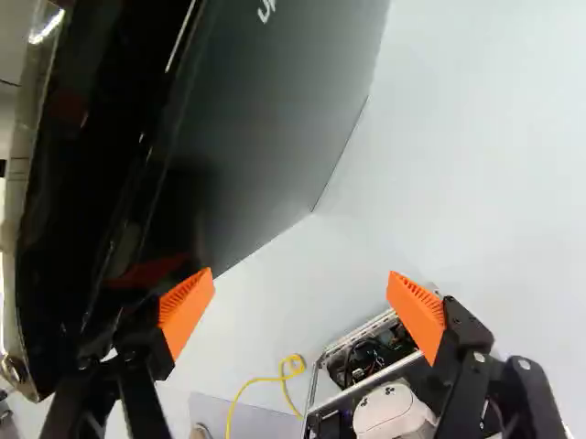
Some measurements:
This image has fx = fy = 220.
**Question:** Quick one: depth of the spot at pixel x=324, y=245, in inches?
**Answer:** 33.4in

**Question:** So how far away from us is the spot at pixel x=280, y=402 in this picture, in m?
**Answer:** 1.032m

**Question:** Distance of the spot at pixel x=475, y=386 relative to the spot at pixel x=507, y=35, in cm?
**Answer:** 104.8cm

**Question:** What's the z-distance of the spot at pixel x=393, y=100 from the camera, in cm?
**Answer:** 73.4cm

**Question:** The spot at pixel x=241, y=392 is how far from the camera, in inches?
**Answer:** 41.2in

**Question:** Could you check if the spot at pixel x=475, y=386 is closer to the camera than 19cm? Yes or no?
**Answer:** yes

